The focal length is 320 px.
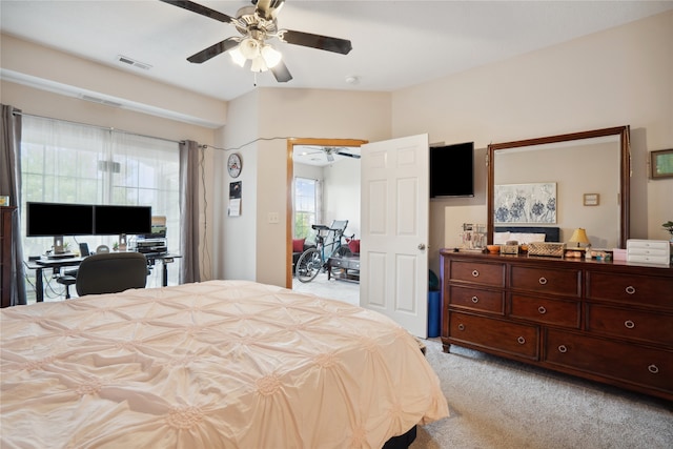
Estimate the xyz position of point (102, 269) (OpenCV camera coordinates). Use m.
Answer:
(-1.82, 0.35, 2.48)

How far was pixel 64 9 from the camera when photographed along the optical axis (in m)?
2.41

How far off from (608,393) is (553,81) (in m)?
2.49

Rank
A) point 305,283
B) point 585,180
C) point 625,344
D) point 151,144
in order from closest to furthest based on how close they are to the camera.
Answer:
point 625,344, point 585,180, point 151,144, point 305,283

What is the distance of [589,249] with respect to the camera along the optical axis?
2.49 meters

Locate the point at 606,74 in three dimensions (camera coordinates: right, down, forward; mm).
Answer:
(2177, -1214, 2578)

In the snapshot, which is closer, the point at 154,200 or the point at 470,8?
the point at 470,8

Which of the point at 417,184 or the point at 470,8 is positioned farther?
the point at 417,184

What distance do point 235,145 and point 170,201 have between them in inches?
42.8

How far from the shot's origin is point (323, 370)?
3.55ft

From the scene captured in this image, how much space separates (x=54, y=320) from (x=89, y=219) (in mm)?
2311

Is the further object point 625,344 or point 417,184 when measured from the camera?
point 417,184

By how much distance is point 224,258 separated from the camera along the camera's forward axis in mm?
4281

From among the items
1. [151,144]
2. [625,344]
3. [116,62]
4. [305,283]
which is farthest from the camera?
[305,283]

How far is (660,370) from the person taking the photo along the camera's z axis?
195 centimetres

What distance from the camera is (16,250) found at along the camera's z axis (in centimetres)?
292

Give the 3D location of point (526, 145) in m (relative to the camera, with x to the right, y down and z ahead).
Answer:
(1.72, -0.72, 2.90)

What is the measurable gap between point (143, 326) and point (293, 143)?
2.79 m

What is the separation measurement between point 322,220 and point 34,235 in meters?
5.52

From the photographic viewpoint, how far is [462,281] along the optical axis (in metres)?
2.77

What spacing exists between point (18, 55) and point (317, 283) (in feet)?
15.9

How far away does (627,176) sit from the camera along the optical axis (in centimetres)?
242

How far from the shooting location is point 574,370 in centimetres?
222
